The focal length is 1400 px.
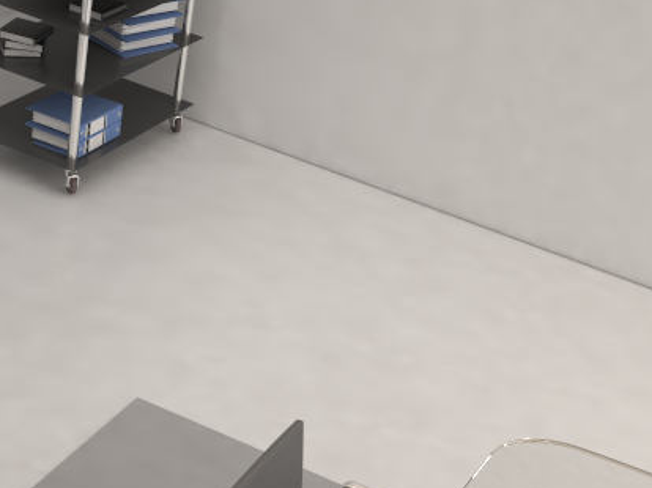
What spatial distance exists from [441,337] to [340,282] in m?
0.49

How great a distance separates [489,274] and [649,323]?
27.1 inches

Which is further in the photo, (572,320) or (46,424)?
(572,320)

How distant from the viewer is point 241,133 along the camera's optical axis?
654cm

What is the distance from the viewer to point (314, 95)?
248 inches

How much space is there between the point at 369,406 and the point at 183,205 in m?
1.48

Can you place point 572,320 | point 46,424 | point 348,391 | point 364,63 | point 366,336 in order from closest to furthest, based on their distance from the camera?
point 46,424 → point 348,391 → point 366,336 → point 572,320 → point 364,63

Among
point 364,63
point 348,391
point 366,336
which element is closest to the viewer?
point 348,391

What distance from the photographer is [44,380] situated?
4.58m

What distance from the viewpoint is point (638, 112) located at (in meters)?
5.71

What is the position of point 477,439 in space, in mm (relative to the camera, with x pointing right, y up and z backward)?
(518, -669, -4722)

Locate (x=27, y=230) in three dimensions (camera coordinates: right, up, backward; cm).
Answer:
(-115, 5, -542)

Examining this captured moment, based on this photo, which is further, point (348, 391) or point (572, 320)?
point (572, 320)

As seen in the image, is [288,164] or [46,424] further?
[288,164]

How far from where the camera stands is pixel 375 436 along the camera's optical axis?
4629 millimetres

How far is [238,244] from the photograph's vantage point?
5.63 metres

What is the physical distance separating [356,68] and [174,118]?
0.88 m

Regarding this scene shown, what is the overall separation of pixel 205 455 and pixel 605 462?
1.42 meters

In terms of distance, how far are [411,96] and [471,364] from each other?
4.78 feet

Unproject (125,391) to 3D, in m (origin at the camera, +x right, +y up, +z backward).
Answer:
(-0.66, -0.49, -4.60)

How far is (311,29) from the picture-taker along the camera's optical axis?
6.19 meters

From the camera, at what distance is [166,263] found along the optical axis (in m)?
5.39

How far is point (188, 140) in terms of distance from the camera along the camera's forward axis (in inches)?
253
